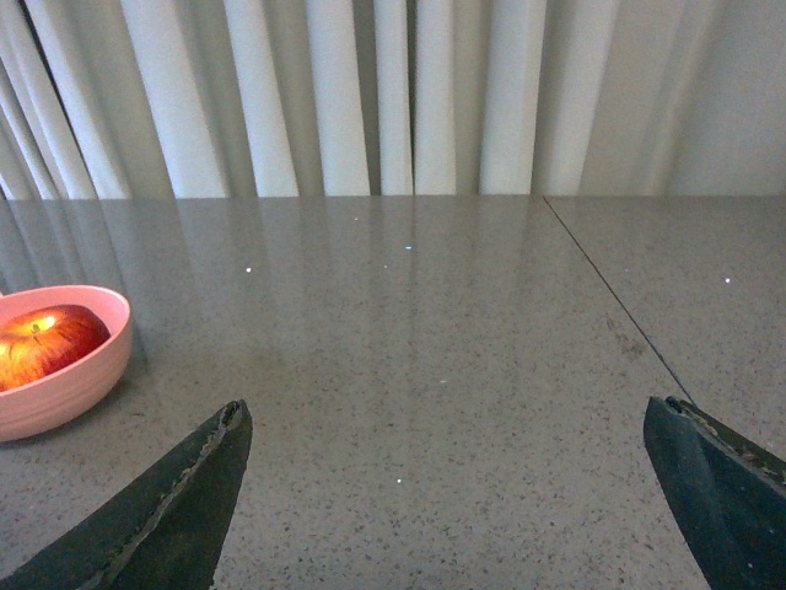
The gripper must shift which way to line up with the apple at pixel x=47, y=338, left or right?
The apple at pixel x=47, y=338? left.
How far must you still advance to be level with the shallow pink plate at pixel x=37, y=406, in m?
0.142 meters in the pointing direction.
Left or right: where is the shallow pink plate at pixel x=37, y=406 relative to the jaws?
Pretty sure it's left.
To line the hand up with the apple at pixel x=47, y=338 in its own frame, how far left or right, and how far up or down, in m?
Aligning the claw with the apple at pixel x=47, y=338 in the gripper frame takes 0.234 meters left and 0.110 meters down.
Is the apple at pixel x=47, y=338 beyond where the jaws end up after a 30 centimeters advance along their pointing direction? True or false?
false
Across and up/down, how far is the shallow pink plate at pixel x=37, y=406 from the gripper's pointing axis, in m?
Move the gripper 0.221 meters left and 0.129 meters down.
